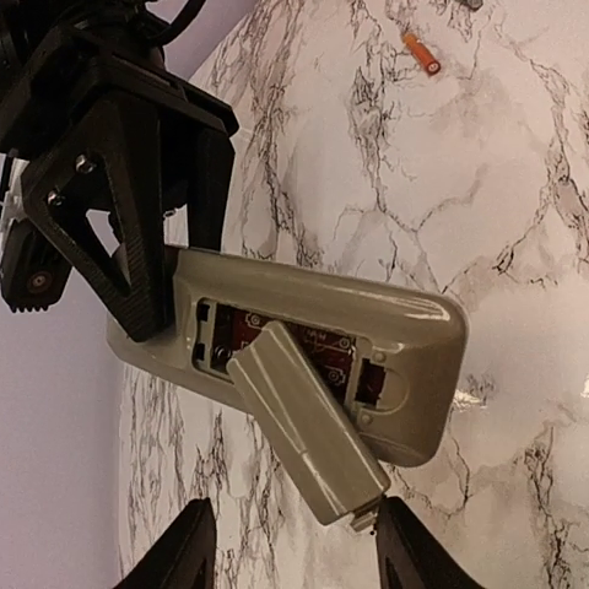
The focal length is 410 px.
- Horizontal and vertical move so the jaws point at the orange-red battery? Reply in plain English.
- In the wrist camera view, aligning the jaws with the orange-red battery takes a move of 3.3 inches to the right and 5.3 inches up.
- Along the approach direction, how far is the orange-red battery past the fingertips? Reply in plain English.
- In the pointing direction, the distance still to close between the jaws and the orange-red battery is 7.9 inches.
